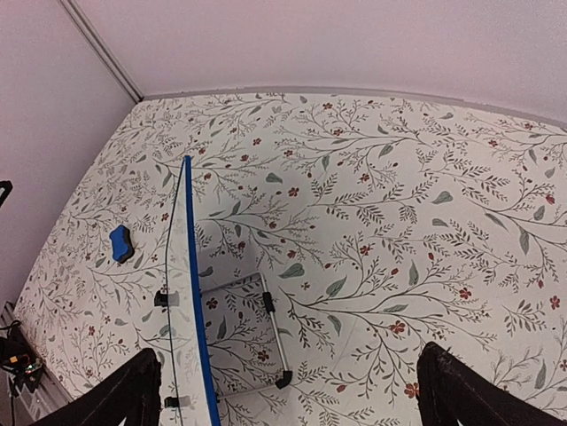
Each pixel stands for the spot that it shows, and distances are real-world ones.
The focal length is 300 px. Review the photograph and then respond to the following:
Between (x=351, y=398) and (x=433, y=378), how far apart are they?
25.5 centimetres

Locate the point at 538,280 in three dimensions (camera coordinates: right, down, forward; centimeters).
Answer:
(31.1, 8.5, 27.4)

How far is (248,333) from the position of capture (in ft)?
1.177

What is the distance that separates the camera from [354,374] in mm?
297

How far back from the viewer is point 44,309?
49.3cm

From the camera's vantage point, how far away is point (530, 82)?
1.171 feet

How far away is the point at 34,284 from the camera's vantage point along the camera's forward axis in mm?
544

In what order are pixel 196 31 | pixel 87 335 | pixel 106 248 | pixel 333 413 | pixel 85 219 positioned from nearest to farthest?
pixel 333 413
pixel 87 335
pixel 106 248
pixel 196 31
pixel 85 219

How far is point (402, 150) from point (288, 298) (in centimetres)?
27.6

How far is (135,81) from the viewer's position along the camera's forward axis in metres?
0.780

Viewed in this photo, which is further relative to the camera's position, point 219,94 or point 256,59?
point 219,94

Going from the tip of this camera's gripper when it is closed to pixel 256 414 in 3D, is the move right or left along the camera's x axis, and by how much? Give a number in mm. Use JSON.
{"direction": "left", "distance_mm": 35}

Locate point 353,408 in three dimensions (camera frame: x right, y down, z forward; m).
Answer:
(0.075, 0.215, 0.277)

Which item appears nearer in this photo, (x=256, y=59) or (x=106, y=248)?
(x=106, y=248)

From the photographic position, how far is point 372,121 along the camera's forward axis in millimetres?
482

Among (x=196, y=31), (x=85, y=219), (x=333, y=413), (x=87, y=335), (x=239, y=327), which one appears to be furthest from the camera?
(x=85, y=219)

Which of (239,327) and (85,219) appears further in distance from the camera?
(85,219)

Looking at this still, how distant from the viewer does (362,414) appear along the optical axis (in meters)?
0.270

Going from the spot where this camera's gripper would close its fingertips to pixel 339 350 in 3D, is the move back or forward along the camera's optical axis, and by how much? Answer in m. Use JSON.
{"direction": "forward", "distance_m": 0.224}

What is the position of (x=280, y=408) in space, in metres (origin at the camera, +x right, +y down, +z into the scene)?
(-0.005, 0.227, 0.298)

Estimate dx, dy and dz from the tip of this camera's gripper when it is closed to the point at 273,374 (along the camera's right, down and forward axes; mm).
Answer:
(-15, 141, 229)

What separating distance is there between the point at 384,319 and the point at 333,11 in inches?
18.42

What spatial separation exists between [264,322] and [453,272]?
0.789ft

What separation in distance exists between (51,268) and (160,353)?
1.349 feet

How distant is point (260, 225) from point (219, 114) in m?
0.311

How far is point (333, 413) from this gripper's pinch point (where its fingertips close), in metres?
0.257

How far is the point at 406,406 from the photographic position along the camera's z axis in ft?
0.856
